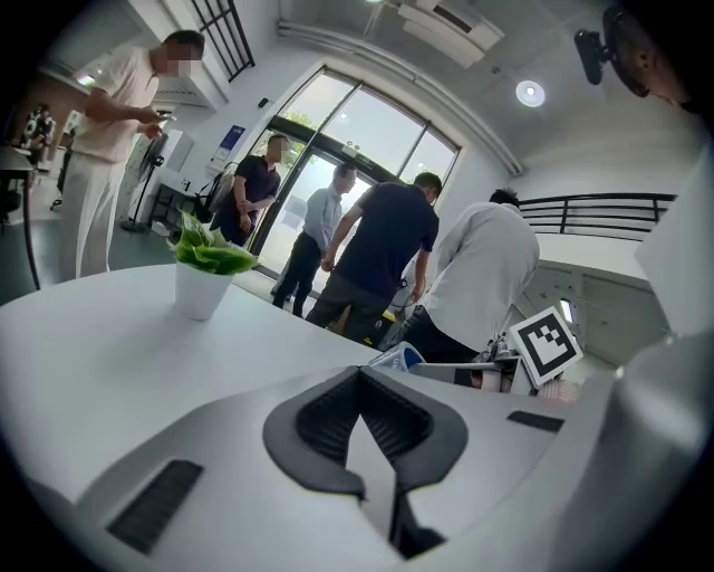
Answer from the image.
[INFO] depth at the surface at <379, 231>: 97 centimeters
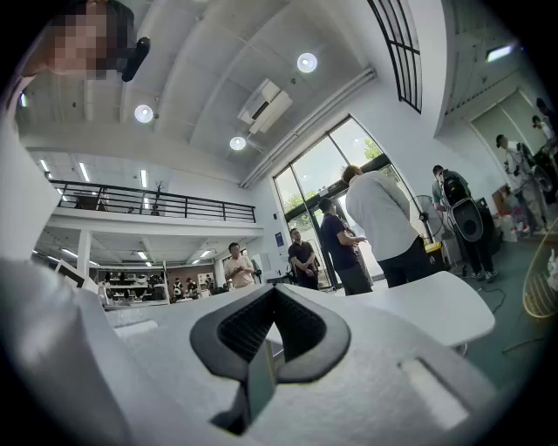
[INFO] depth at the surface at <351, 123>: 305 centimeters
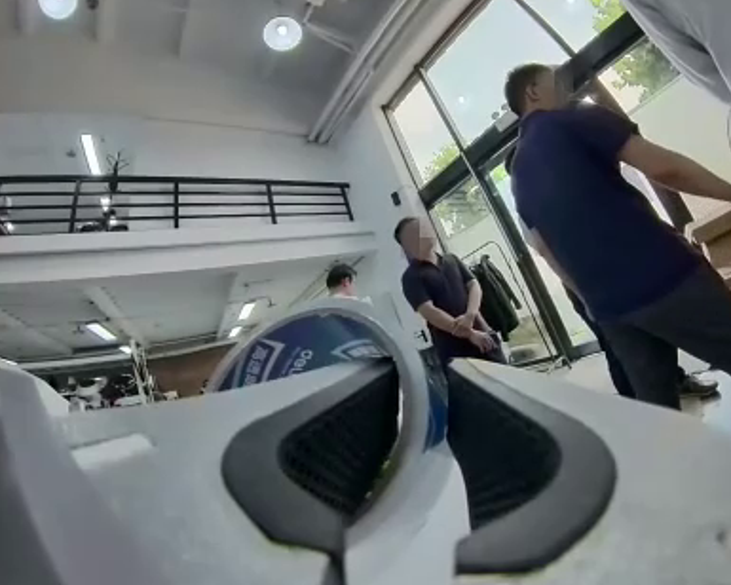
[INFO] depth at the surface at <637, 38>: 115 centimeters
